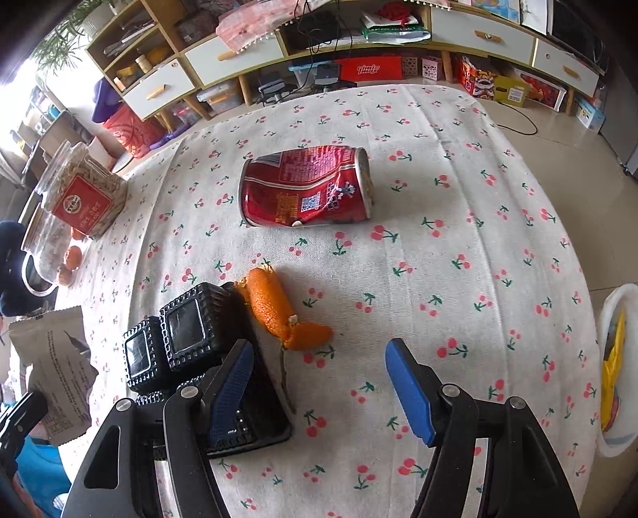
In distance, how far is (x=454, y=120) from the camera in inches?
7.14

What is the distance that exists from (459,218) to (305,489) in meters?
0.207

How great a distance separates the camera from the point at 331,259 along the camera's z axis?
16.1 centimetres

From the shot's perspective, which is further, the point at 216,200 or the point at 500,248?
the point at 216,200

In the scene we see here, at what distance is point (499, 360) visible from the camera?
113 millimetres

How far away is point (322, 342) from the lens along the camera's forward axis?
0.141m

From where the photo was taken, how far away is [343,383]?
0.436 ft

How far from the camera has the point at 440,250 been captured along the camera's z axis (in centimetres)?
14.6

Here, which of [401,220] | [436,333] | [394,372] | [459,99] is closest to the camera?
[394,372]

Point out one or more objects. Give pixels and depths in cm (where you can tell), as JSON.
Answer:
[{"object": "black plastic tray", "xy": [180, 334], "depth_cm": 13.1}, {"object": "white bin", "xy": [613, 358]}, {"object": "dented red can", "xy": [306, 188], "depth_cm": 15.2}, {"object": "wrapper", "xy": [56, 365]}, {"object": "orange peel", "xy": [279, 310], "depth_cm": 13.8}]

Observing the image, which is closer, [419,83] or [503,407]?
[503,407]

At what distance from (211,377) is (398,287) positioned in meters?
0.113

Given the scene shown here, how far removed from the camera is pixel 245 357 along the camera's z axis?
104mm

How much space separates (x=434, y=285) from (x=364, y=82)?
1020mm

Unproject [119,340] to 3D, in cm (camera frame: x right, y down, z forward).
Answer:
(-19.6, 5.8, 17.6)

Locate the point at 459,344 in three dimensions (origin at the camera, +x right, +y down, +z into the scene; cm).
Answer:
(8.1, 3.7, 12.4)

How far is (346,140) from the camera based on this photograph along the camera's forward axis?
0.196 metres

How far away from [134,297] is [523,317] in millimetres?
317
